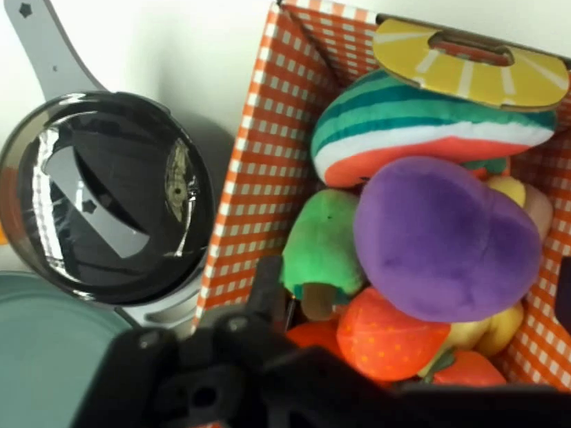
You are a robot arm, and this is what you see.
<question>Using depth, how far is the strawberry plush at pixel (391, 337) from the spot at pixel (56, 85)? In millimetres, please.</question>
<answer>222</answer>
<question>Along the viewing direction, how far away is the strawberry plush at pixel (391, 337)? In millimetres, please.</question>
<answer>239</answer>
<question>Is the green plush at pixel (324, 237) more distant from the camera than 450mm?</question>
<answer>No</answer>
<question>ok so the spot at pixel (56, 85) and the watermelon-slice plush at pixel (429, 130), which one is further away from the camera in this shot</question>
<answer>spot at pixel (56, 85)</answer>
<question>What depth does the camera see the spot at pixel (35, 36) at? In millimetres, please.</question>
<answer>283</answer>
